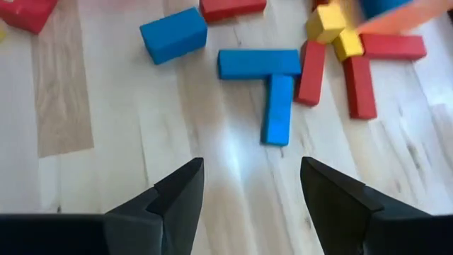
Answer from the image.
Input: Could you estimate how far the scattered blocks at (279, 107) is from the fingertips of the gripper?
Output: 5.6 in
